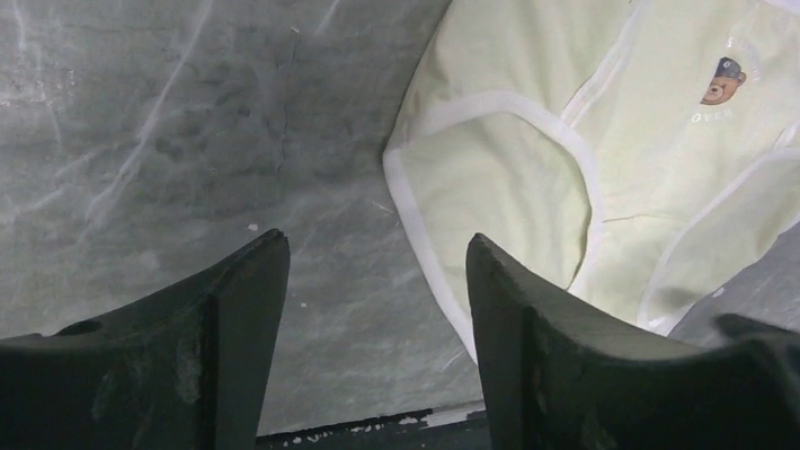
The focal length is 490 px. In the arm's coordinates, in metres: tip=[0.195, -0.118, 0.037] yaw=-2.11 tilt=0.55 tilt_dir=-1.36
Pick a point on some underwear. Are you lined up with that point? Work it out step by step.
Underwear: at (637, 117)
Spot straight below the gripper: (344, 192)
Error right in the image: about 0.133 m
Error up in the image: about 0.010 m
Image right, in the arm's axes = (cos(yaw), sin(yaw)) = (cos(-2.11), sin(-2.11)) = (-0.513, -0.858)
Image up, in the arm's axes = (-sin(yaw), cos(yaw)) = (0.858, -0.513)
Move = error right * image right + error up * image up = 0.133 * (-0.513, -0.858) + 0.010 * (0.858, -0.513) = (-0.060, -0.119) m
New position = tip + move = (0.195, -0.118) + (-0.060, -0.119) = (0.135, -0.237) m
Length of the move = sqrt((-0.060)^2 + (-0.119)^2) = 0.133 m
Lined up (within 0.02 m)? 0.133 >= 0.02, so no
